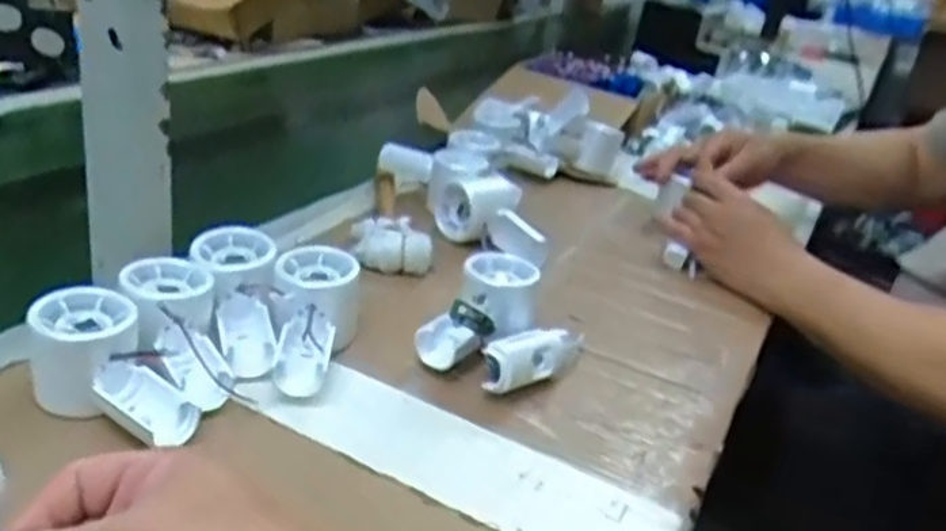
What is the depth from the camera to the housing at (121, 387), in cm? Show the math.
Edges: (39, 405), (196, 406)
Actual size across the view ≈ 9.1 cm
Size in the image = √((196 - 39)² + (406 - 405)²) = 157 px
Focal length ≈ 850 px
Distance from the camera = focal length × actual size / size in the image = 850 × 9.1 / 157 = 49.3 cm
